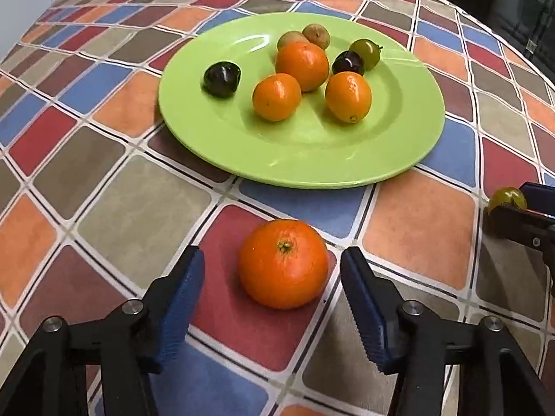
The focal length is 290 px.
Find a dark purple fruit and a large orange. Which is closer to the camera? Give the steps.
Dark purple fruit: pixel (221, 79), depth ≈ 19.4 cm
Large orange: pixel (284, 256), depth ≈ 11.2 cm
Comparison: 11.2 < 19.4
Answer: large orange
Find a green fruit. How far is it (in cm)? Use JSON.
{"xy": [363, 47], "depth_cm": 21.7}
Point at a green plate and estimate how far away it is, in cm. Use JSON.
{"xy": [311, 149], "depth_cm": 16.9}
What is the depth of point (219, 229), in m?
0.152
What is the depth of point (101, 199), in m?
0.163
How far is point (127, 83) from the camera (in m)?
0.235
